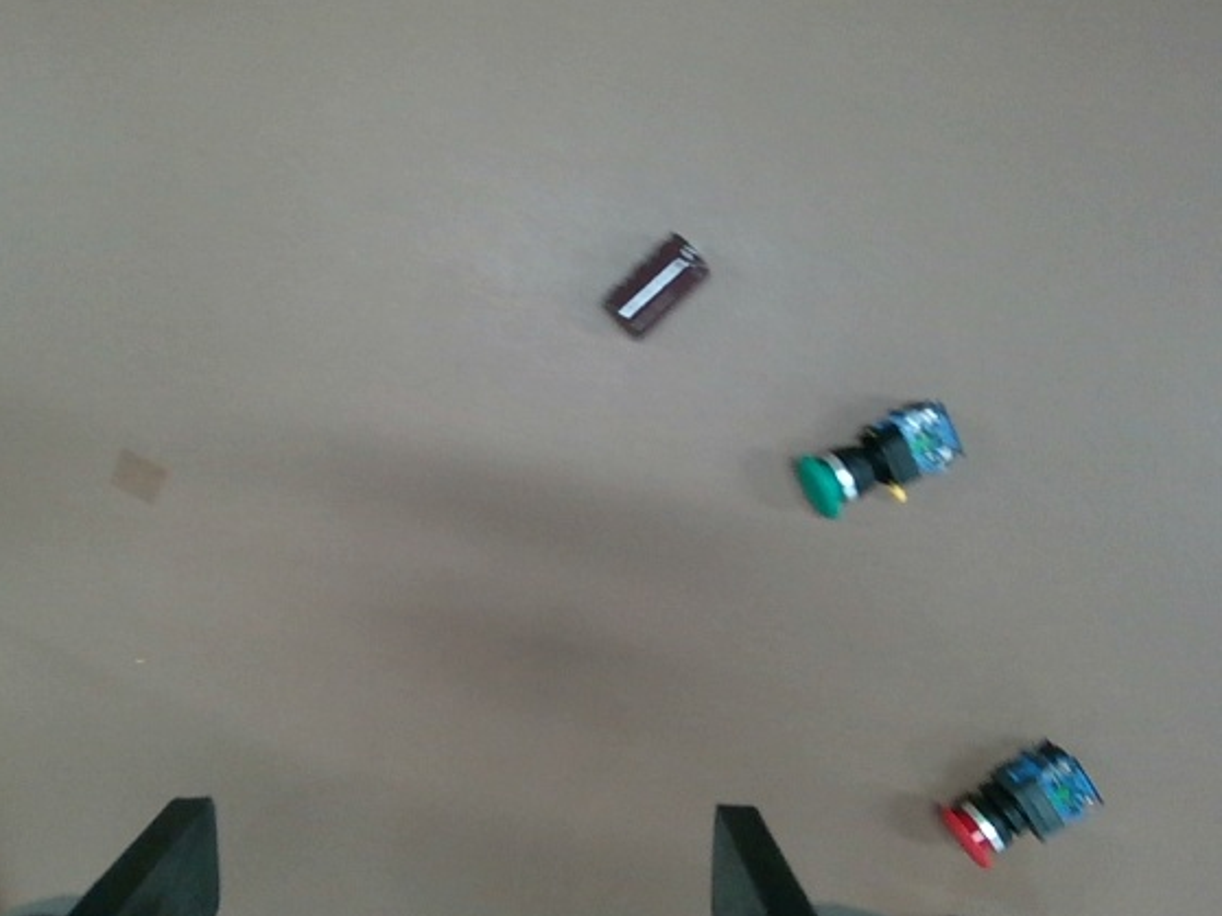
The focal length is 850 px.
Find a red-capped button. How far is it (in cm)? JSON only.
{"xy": [1015, 801], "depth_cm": 48.1}
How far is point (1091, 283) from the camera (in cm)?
44.9
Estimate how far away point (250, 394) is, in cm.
48.8
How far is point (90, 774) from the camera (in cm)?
53.9
